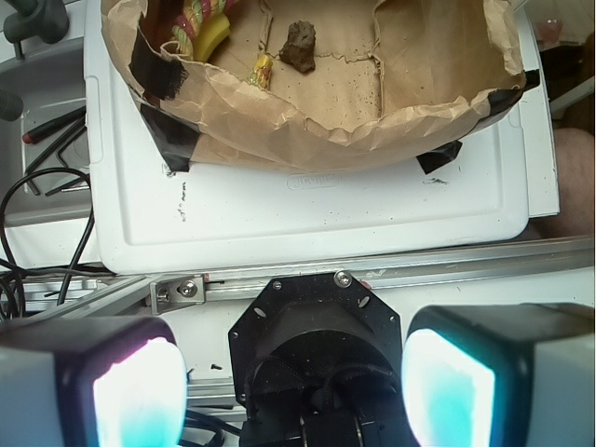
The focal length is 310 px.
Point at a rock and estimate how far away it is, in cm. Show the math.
Location: (298, 45)
Edges: (282, 47), (314, 47)
Span in pixels = 314 - 282 = 32 px
True span ~ 2.8 cm
Distance = focal length * true span / span in pixels = 310 * 2.8 / 32 = 27.1 cm
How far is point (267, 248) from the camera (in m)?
0.273
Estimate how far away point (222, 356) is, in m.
0.274
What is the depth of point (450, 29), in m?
0.261
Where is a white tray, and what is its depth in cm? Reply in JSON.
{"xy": [307, 219], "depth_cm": 27.4}
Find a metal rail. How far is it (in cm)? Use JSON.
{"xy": [419, 265], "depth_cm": 26.9}
